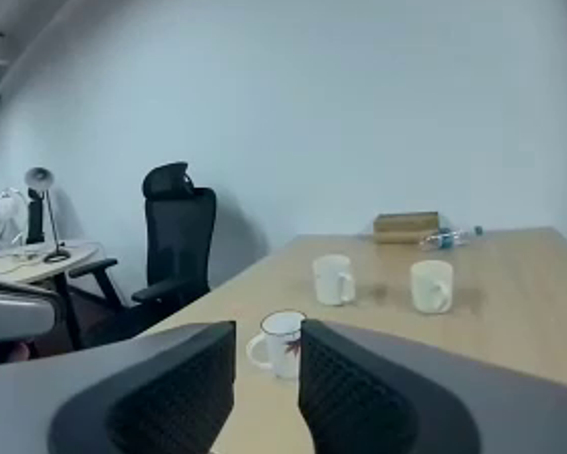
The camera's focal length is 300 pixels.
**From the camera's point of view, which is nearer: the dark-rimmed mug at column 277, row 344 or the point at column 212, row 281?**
The dark-rimmed mug at column 277, row 344

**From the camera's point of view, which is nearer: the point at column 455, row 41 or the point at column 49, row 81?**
The point at column 455, row 41

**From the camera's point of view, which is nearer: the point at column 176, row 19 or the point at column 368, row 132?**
The point at column 368, row 132

